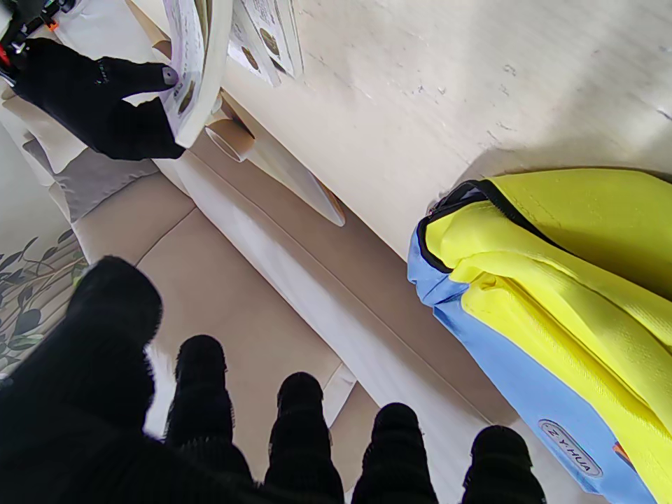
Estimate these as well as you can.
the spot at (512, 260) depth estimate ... 20 centimeters
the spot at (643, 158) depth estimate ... 16 centimeters
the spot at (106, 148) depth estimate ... 32 centimeters
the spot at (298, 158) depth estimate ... 58 centimeters
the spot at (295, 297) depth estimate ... 57 centimeters
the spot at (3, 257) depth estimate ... 67 centimeters
